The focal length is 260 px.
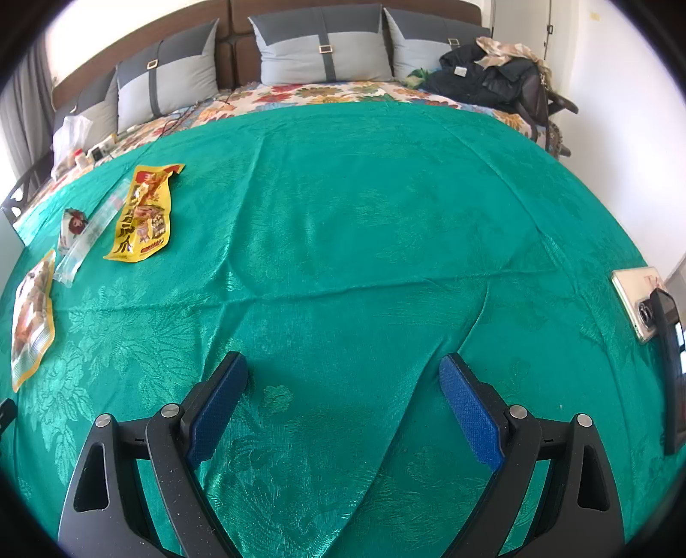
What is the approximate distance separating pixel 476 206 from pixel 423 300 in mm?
112

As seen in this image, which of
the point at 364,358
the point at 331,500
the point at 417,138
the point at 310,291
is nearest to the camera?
the point at 331,500

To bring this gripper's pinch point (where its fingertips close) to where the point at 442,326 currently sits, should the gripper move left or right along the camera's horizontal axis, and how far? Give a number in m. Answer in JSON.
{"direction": "right", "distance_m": 0.052}

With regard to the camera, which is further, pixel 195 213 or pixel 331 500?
pixel 195 213

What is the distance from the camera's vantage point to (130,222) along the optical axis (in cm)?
17.8

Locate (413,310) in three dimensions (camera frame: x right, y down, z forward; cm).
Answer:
(3.9, 1.4, 13.4)

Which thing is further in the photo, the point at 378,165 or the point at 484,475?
the point at 378,165

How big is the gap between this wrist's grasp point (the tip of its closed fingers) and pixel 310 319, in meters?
0.02

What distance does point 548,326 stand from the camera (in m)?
0.12

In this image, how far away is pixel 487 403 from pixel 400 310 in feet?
0.23

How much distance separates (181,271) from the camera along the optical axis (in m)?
0.15

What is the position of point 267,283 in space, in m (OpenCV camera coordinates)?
(-0.041, 0.000, 0.146)

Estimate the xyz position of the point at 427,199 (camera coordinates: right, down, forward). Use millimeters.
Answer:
(70, -67, 193)

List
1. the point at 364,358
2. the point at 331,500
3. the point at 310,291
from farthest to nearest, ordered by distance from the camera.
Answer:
the point at 310,291
the point at 364,358
the point at 331,500

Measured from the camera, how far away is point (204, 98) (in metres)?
0.81

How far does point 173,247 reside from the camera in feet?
0.56

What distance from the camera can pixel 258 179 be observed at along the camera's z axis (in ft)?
0.71

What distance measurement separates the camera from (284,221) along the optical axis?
179 mm

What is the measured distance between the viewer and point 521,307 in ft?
0.43

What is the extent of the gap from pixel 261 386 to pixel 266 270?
0.07 meters

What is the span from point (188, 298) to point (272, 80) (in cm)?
110.9

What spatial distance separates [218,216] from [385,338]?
0.15 meters

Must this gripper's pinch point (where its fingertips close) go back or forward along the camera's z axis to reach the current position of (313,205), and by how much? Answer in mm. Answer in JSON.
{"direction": "forward", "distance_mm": 59}

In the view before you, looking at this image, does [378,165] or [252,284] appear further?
[378,165]

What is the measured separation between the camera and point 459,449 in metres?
0.09

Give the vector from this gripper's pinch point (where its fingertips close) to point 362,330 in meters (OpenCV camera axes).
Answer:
(0.011, -0.014, -0.001)

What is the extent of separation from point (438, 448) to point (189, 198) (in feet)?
0.86
